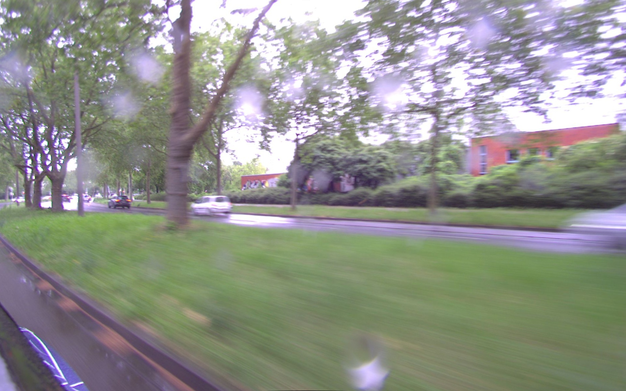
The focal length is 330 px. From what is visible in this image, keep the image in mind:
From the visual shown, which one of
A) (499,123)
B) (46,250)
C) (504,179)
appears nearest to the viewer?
(46,250)

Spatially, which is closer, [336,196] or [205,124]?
[205,124]

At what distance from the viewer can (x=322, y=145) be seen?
32.8 m

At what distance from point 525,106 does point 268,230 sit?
13.1 meters

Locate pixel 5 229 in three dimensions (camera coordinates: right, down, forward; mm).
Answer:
(-11011, 1239, 11830)

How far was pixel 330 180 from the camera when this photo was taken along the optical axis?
36.7m

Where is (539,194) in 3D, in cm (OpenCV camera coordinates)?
(1358, -1, 1908)

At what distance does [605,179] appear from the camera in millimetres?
17964

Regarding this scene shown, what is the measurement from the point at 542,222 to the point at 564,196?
7.79 m

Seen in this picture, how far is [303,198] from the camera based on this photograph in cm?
3259

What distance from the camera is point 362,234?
6.92 meters

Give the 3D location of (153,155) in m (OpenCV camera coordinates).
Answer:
(-20.72, -5.04, 43.51)

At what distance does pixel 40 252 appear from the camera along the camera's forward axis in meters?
7.00

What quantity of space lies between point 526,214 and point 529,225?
113cm

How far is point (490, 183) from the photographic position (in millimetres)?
21614

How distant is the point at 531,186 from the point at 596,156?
6.64 meters

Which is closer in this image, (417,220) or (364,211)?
(417,220)

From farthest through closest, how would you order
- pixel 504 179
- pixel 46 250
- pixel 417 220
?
pixel 504 179
pixel 417 220
pixel 46 250

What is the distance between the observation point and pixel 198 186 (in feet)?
200

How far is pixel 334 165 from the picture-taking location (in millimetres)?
31786

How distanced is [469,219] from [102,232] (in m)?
14.0

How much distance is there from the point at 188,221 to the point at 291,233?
293 centimetres

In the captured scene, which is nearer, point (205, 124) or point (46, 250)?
point (46, 250)
